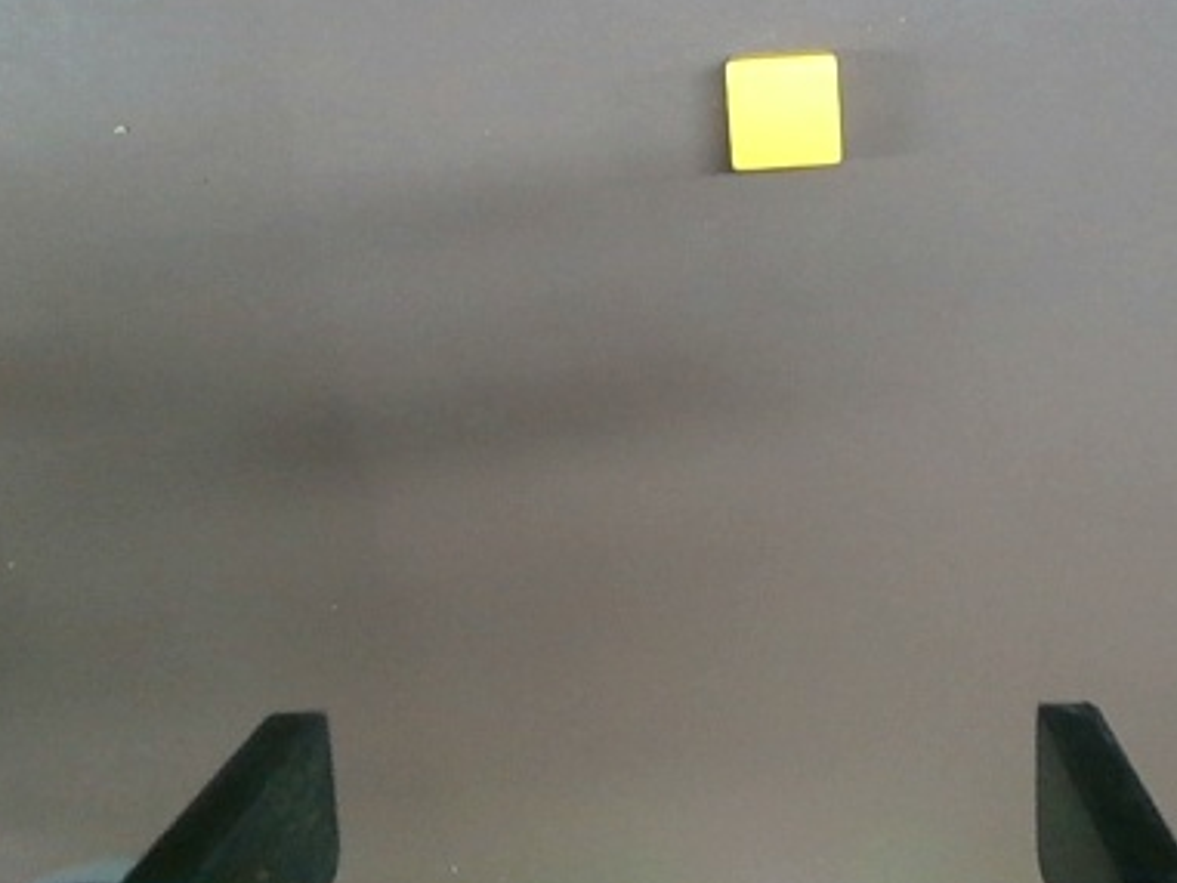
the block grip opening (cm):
5
